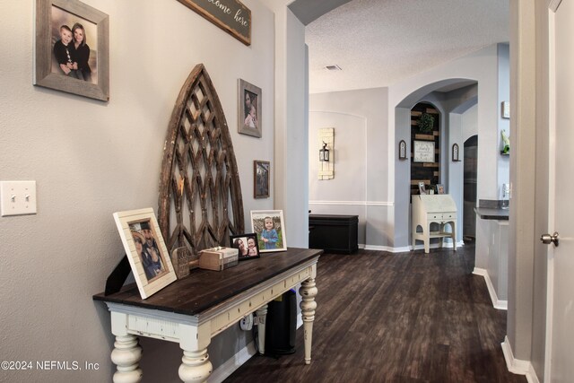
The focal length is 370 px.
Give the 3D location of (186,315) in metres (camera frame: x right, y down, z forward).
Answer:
(-0.34, 0.42, 1.24)

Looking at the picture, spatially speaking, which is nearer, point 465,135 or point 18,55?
point 18,55

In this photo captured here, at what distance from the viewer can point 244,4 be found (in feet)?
7.70

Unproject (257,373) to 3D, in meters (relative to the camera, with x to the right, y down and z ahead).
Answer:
(-0.18, 1.11, 2.25)

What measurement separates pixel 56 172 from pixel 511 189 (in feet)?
8.35

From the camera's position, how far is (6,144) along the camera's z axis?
44.0 inches

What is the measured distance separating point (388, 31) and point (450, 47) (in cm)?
107

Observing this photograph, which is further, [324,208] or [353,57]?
[324,208]

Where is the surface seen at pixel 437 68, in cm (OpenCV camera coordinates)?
(217, -177, 530)

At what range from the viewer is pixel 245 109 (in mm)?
2365

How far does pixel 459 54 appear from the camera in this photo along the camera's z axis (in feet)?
15.9

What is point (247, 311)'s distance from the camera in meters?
1.59

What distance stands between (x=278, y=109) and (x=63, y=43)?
162 cm

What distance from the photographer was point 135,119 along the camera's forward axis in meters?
1.58

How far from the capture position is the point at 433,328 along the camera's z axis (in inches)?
117

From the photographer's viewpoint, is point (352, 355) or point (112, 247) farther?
point (352, 355)

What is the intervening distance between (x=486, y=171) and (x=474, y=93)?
2.26 m

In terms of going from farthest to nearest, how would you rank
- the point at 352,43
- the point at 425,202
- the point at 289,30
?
the point at 425,202
the point at 352,43
the point at 289,30

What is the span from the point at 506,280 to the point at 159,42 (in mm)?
3442

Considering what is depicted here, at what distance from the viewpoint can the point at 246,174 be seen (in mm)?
2412

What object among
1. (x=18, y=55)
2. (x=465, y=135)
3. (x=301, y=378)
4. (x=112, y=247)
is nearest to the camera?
(x=18, y=55)

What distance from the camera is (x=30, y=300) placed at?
1181mm

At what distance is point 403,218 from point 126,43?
554cm
